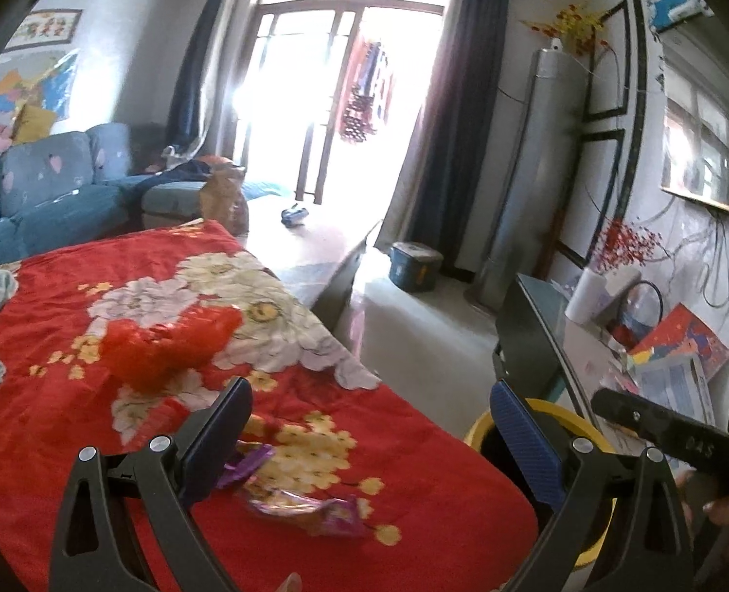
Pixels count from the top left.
the spot at 488,147-the spot at 374,443 closer to camera ... spot at 374,443
depth of the spot at 450,107 (feet) ... 5.3
the spot at 374,443 to the spot at 477,150 dist (feet) ... 6.5
real distance the spot at 450,107 to the spot at 496,351 (feet) ... 5.0
